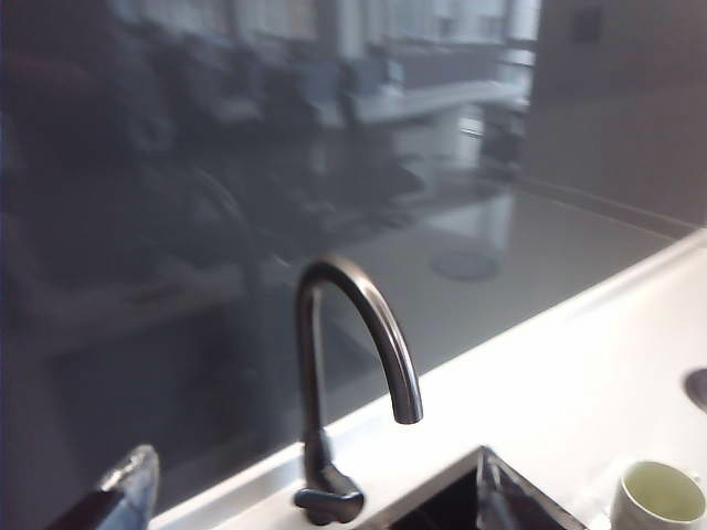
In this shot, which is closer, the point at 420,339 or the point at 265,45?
the point at 265,45

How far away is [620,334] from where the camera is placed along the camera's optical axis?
1011 mm

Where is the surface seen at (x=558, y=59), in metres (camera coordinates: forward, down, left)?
(0.743, -0.306, -0.288)

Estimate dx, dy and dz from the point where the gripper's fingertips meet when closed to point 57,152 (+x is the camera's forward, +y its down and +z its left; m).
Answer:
(0.310, -0.129, 0.236)

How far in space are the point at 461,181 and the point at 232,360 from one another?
0.395 metres

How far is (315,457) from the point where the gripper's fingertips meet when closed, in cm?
54.0

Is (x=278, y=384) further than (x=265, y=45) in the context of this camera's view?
Yes

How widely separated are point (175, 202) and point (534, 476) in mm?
591

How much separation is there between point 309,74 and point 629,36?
61.2cm

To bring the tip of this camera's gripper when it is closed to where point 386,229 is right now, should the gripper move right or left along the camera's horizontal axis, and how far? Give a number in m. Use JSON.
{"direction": "right", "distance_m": 0.040}

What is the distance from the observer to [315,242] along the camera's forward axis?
0.597 meters

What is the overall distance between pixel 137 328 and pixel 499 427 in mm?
556

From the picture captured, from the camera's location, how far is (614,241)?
41.53 inches

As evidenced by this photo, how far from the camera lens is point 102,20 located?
38.7 centimetres

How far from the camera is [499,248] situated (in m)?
0.834

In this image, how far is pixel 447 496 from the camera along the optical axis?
690 millimetres

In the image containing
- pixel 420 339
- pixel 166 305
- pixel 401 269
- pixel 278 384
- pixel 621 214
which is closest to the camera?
pixel 166 305

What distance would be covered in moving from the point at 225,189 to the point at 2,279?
204 millimetres

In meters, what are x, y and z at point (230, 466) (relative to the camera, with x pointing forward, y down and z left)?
(0.644, 0.256, 0.170)

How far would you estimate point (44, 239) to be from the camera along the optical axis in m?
0.425

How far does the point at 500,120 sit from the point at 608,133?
303mm

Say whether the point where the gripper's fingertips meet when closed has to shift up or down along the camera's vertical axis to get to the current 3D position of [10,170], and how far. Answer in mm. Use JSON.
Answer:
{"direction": "up", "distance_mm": 112}

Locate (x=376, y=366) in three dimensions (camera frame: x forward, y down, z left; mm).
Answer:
(748, 149, -20)

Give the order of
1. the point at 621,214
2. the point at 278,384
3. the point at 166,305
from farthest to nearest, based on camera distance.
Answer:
the point at 621,214
the point at 278,384
the point at 166,305

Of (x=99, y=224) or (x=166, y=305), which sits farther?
(x=166, y=305)

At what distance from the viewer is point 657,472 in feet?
1.988

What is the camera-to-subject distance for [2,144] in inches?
15.01
